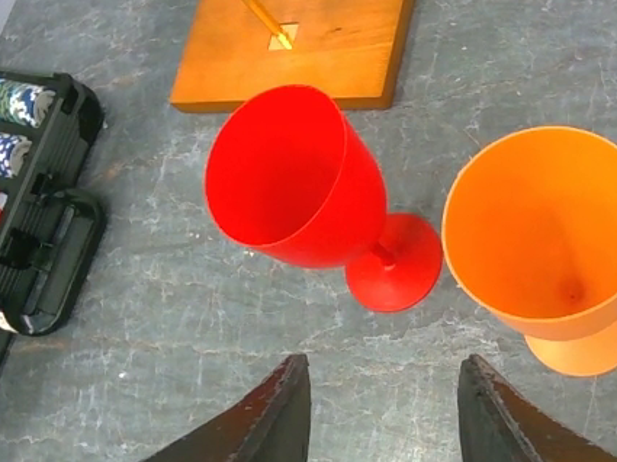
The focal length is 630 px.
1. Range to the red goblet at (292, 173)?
35.6 centimetres
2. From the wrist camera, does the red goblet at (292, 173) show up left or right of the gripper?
left
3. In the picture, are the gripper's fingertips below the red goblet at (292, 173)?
yes
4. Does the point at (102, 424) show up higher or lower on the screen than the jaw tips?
lower
